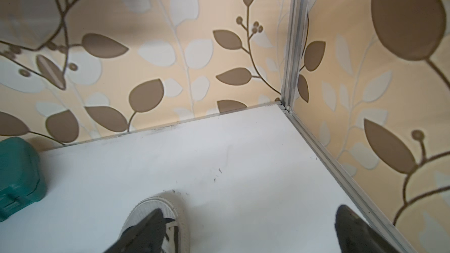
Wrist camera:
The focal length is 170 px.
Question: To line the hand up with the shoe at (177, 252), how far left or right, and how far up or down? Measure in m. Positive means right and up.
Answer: [-0.099, -0.181]

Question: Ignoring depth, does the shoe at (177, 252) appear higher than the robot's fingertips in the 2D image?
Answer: no

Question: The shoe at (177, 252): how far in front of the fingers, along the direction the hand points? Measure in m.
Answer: 0.079

